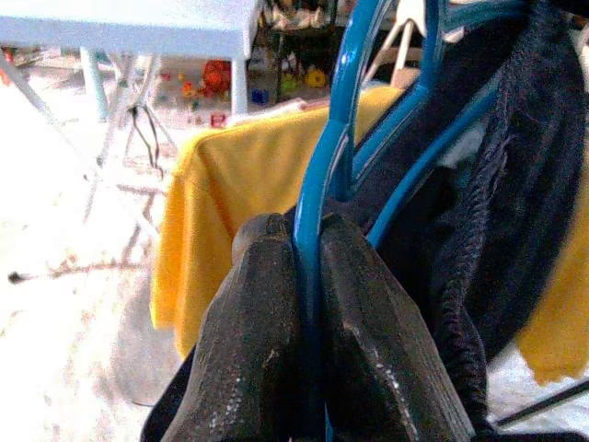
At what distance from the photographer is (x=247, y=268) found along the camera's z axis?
6.8 cm

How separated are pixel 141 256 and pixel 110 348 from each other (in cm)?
31.1

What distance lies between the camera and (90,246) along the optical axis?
1179 millimetres

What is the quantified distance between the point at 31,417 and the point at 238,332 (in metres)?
1.015

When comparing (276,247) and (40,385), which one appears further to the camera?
(40,385)

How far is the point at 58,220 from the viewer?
1.258 metres

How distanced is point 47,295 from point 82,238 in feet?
0.744

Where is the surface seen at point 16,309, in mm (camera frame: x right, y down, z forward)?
(-737, 249, 993)

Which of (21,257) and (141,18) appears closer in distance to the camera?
(141,18)

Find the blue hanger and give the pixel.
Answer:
(335, 138)

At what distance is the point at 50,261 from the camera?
3.677 ft

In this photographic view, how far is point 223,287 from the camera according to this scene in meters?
0.070

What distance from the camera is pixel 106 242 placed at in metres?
1.194

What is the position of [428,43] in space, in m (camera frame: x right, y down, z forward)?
(0.046, -0.059, 0.128)

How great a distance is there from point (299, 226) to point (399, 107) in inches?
2.90

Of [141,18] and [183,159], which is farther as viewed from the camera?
[141,18]

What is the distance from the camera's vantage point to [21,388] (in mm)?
845

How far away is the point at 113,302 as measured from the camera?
102.7 cm
